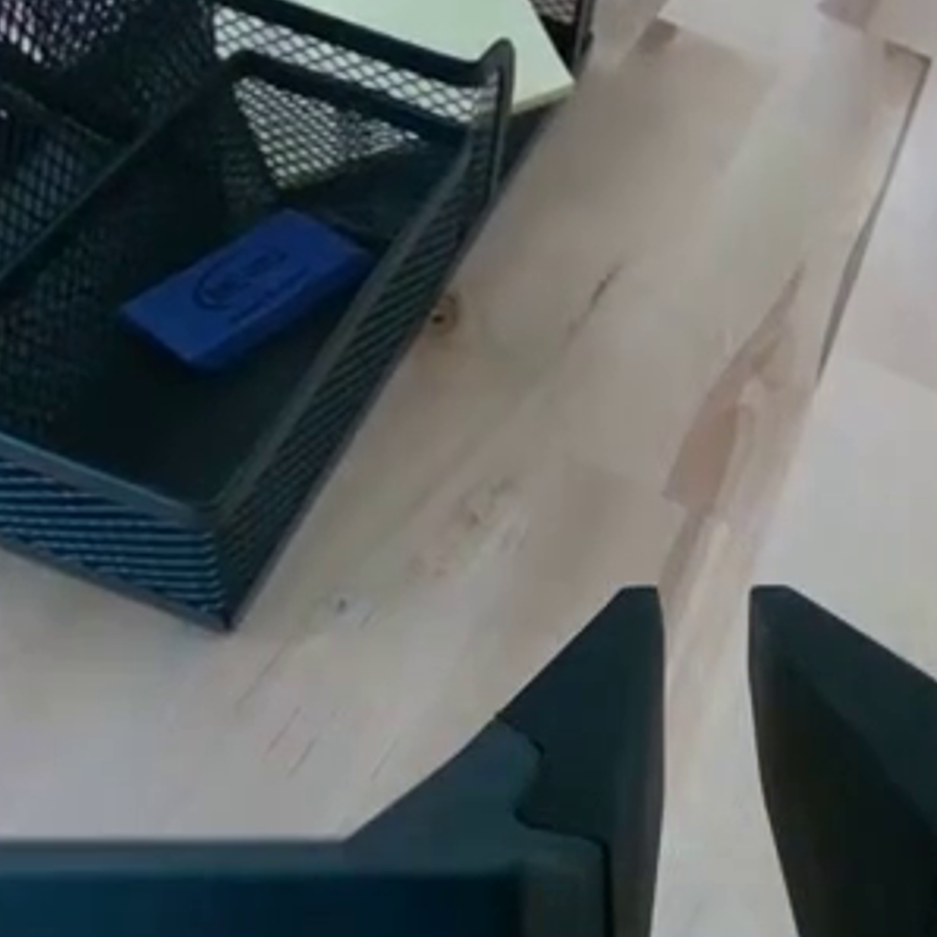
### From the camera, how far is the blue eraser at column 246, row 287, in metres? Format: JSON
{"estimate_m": 0.21}

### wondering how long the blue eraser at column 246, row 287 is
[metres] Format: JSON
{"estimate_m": 0.05}

